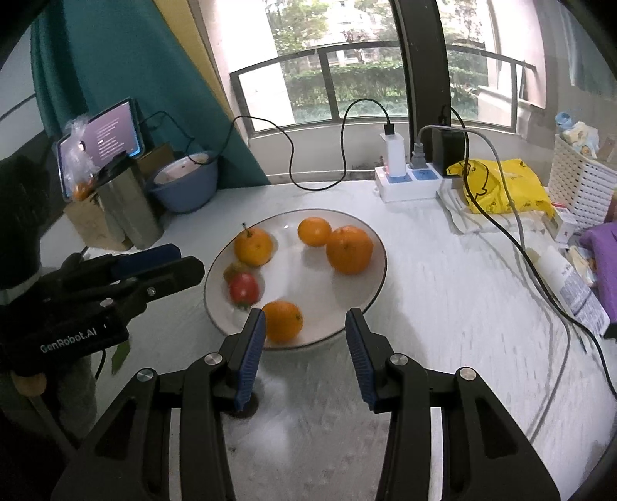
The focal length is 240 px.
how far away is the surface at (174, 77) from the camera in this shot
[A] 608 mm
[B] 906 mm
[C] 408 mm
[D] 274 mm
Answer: D
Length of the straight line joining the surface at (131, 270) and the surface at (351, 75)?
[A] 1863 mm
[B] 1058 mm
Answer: A
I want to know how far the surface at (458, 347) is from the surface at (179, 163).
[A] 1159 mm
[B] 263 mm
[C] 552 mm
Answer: C
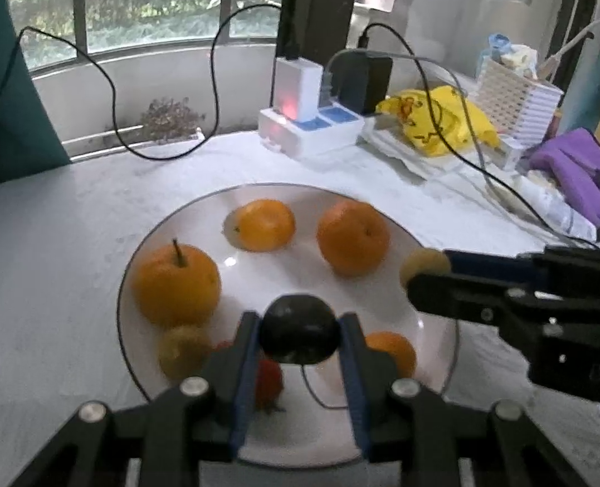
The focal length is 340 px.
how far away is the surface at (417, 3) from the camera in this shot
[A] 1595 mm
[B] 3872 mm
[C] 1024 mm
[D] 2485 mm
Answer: A
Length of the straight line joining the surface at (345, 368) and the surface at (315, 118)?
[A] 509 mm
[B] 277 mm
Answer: B
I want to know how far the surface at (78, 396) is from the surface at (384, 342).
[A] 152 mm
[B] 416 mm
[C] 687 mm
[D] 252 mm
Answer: A
